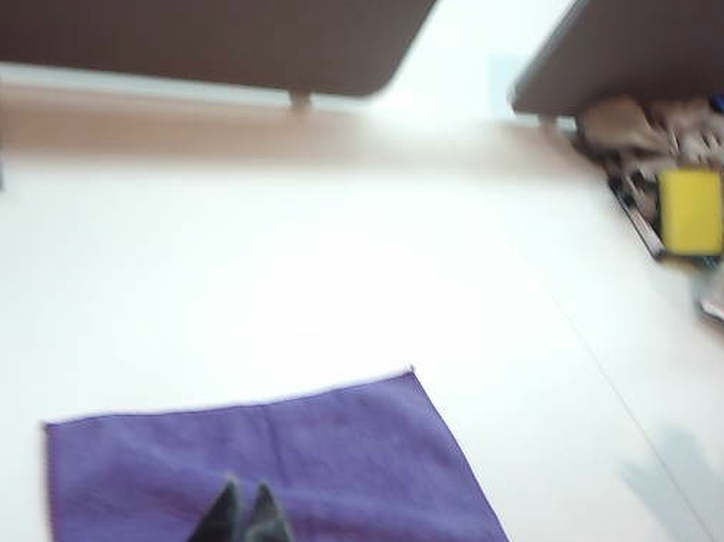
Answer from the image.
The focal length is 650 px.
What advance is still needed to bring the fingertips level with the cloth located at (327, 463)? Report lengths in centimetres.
26.3 cm
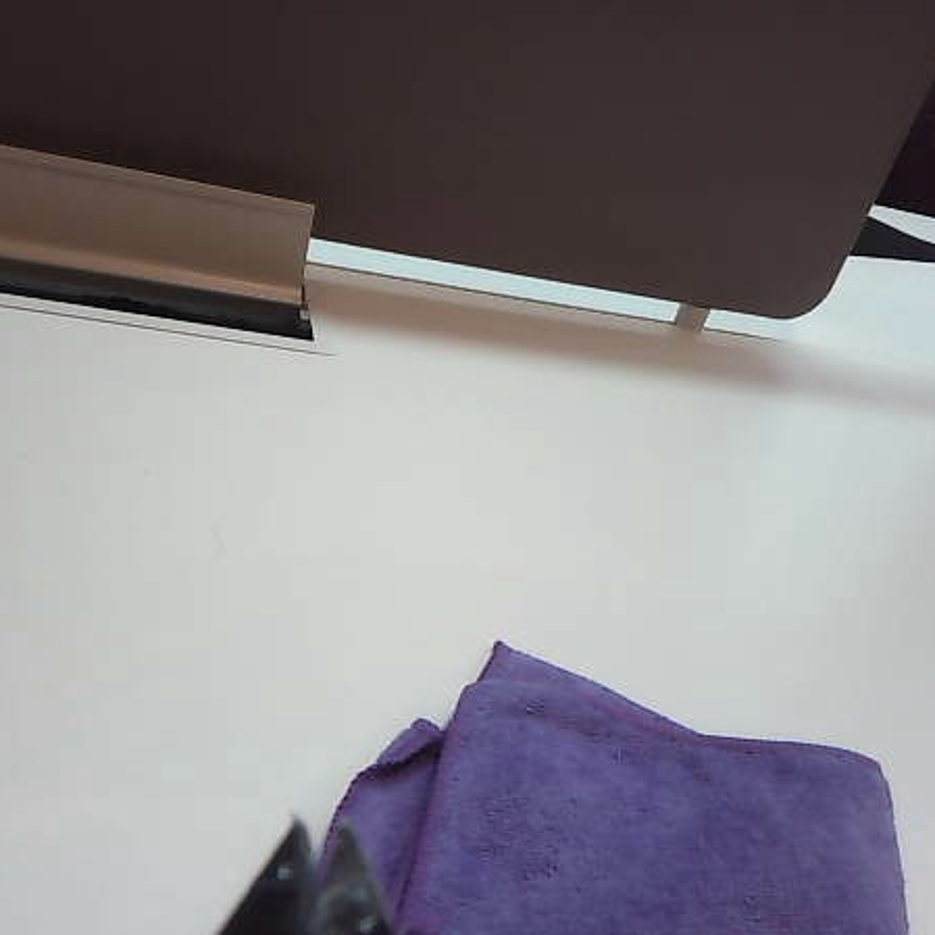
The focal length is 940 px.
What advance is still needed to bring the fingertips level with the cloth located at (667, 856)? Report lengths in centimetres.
12.3 cm
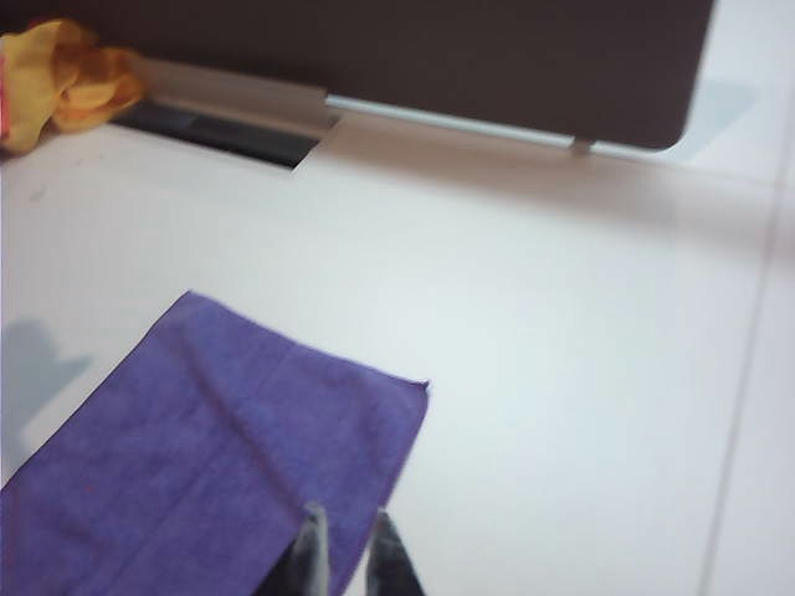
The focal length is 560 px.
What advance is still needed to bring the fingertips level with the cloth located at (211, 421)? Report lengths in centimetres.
29.3 cm
